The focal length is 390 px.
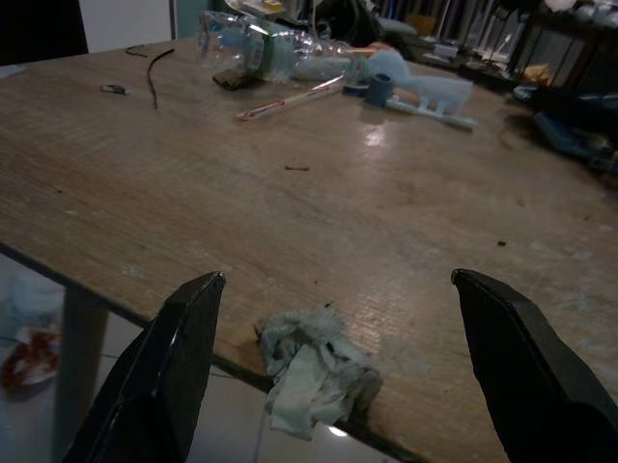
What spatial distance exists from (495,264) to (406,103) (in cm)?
27.5

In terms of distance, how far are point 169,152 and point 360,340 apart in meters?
0.195

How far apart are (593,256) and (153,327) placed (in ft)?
0.900

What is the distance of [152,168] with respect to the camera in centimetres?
25.8

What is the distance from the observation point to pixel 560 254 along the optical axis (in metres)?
0.247

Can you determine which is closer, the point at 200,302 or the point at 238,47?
the point at 200,302

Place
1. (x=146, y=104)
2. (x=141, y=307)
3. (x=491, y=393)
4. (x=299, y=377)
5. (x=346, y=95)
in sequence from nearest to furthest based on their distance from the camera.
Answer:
(x=491, y=393) → (x=299, y=377) → (x=141, y=307) → (x=146, y=104) → (x=346, y=95)

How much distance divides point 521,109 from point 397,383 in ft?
1.695

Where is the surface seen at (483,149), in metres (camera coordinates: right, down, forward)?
(0.172, -0.076, 0.387)

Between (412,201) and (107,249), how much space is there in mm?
193

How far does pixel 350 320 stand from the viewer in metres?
0.174

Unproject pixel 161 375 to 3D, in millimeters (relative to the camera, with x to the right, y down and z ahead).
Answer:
(-26, 26, 68)

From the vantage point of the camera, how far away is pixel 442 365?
6.34 inches

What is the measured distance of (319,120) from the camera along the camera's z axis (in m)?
0.386

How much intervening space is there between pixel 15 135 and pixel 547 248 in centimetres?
36.1

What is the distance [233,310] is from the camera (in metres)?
0.169

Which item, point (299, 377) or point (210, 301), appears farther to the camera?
point (299, 377)

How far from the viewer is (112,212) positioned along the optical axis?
213 millimetres

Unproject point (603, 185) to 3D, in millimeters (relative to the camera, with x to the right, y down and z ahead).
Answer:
(267, -37, 357)

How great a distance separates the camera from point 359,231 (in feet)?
0.766

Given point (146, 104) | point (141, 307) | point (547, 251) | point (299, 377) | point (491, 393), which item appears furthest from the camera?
point (146, 104)

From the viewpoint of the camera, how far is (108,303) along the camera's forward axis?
163mm

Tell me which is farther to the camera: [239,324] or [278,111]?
[278,111]
